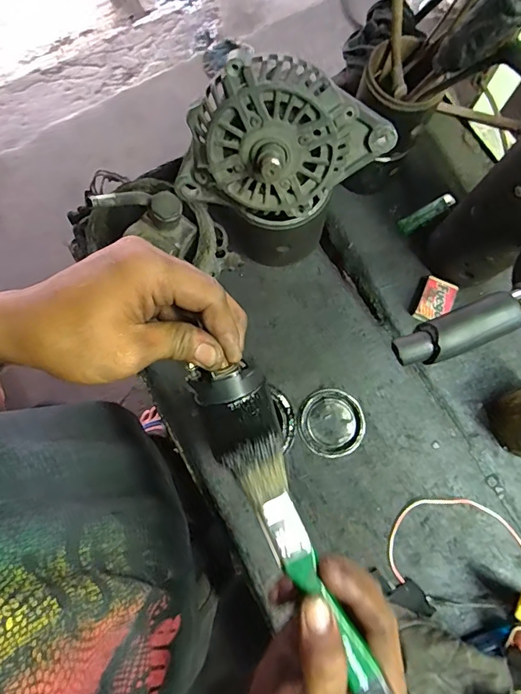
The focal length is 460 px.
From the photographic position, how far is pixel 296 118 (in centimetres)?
35.8

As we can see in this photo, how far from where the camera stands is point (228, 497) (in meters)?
0.525

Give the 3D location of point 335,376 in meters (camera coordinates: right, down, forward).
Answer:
(0.091, 0.032, 0.551)

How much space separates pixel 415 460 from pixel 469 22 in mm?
423

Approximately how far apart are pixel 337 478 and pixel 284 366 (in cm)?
14.1

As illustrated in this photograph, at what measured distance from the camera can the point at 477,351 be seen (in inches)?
21.39

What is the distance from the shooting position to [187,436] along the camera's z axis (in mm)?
545

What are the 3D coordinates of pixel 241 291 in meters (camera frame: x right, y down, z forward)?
(-0.024, -0.073, 0.571)

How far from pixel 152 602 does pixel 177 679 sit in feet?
0.502

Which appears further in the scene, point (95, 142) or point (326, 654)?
point (95, 142)

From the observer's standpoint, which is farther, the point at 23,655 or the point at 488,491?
the point at 488,491

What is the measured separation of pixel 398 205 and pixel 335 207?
0.082 m

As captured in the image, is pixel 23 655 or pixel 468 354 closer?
pixel 23 655

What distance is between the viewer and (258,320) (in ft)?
1.848

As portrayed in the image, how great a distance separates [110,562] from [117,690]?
8.5cm

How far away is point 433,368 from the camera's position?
0.544 meters

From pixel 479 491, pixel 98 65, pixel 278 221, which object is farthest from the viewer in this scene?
pixel 98 65

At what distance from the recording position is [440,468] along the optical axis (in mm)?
525

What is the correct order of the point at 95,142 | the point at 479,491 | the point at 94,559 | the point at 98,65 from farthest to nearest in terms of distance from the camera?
the point at 98,65, the point at 95,142, the point at 479,491, the point at 94,559

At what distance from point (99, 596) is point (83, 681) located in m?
0.047

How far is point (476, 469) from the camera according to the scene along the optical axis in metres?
0.527

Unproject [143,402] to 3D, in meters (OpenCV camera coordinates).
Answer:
(-0.349, 0.160, 1.384)

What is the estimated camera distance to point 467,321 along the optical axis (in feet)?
1.010
